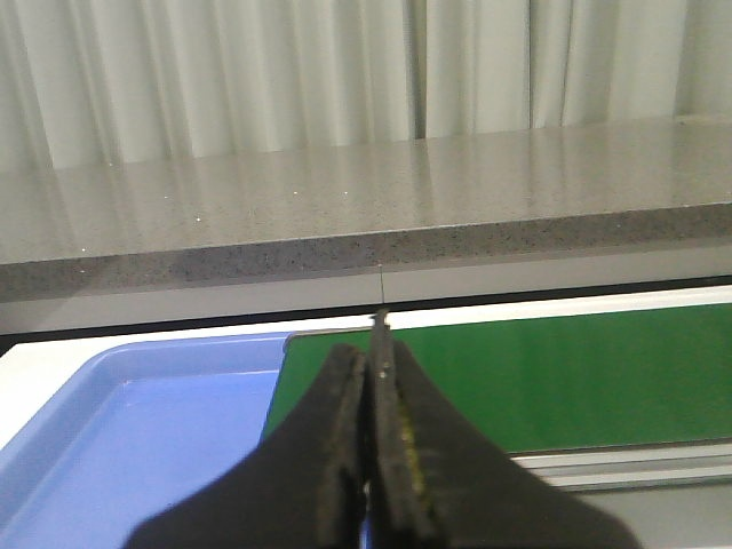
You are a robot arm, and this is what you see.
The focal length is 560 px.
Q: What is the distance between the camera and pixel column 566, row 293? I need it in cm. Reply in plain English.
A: In camera coordinates, pixel column 566, row 293 has a depth of 62.2 cm.
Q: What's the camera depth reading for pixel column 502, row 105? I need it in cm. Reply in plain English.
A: Pixel column 502, row 105 lies at roughly 112.8 cm from the camera.
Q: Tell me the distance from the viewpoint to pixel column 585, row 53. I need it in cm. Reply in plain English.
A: The camera is separated from pixel column 585, row 53 by 109.6 cm.
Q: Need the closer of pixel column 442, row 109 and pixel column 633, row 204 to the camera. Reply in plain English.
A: Comparing how far pixel column 442, row 109 and pixel column 633, row 204 are from the camera, the nearer is pixel column 633, row 204.
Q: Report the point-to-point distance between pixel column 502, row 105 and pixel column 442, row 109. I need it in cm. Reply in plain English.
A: The straight-line distance between pixel column 502, row 105 and pixel column 442, row 109 is 12.0 cm.
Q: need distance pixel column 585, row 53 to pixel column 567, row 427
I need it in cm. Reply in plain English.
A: The 3D distance between pixel column 585, row 53 and pixel column 567, row 427 comes to 96.8 cm.
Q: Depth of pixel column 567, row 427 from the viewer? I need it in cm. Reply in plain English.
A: From the lens, pixel column 567, row 427 is about 31.4 cm away.
